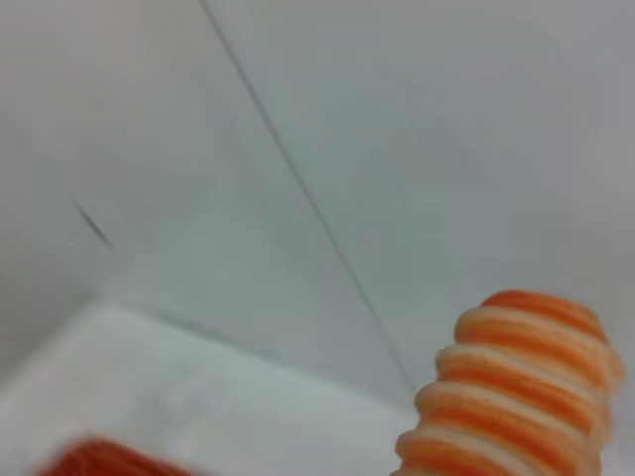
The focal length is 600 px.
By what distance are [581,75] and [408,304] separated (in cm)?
18.9

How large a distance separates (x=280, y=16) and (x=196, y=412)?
39.2cm

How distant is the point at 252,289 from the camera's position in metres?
0.461

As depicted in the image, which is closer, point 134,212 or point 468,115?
point 468,115

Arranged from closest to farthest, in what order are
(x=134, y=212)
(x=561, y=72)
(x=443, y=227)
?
1. (x=561, y=72)
2. (x=443, y=227)
3. (x=134, y=212)

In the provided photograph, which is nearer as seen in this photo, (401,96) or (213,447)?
(401,96)

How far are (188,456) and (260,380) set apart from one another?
0.086m

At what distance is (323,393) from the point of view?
498mm

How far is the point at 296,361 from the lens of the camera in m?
0.513

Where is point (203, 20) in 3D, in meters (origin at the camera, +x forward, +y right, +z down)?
(0.288, -0.057, -0.104)

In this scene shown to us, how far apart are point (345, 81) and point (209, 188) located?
0.501 ft

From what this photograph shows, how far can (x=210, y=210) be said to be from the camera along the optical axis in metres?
0.411

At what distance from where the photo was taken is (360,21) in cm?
24.4

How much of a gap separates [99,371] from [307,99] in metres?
0.480

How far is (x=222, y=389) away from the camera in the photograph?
1.825 ft

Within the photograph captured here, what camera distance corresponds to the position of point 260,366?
546 millimetres

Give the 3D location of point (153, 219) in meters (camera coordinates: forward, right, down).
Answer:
(0.463, -0.131, -0.015)

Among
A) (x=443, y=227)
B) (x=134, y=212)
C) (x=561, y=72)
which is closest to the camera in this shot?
(x=561, y=72)

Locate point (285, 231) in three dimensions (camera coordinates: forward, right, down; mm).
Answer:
(383, -25, -5)

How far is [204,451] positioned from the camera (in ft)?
1.654

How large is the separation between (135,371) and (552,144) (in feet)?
1.685

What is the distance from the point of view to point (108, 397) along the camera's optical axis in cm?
61.5

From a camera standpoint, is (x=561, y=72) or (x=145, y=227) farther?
(x=145, y=227)
